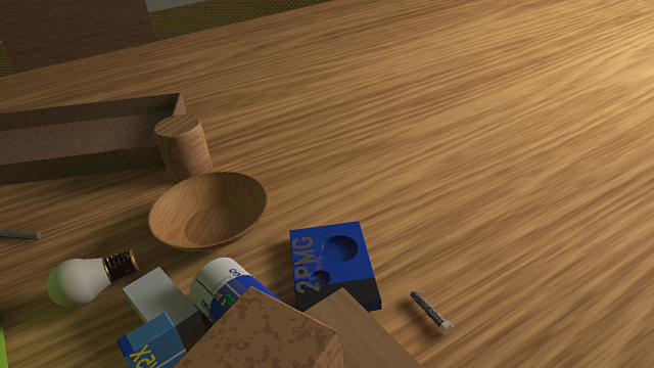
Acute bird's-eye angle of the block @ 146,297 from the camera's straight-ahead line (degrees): 41 degrees
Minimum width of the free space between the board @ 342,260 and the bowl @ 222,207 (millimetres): 21 mm
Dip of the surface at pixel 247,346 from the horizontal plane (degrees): 0 degrees
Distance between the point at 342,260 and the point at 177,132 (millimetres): 170 mm
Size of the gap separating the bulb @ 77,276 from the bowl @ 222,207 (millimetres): 16 mm
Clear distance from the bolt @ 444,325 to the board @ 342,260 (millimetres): 18 mm
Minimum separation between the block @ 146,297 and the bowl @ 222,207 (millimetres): 15 mm
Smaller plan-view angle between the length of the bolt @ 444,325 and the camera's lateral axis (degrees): 60 degrees
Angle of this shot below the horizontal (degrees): 37 degrees
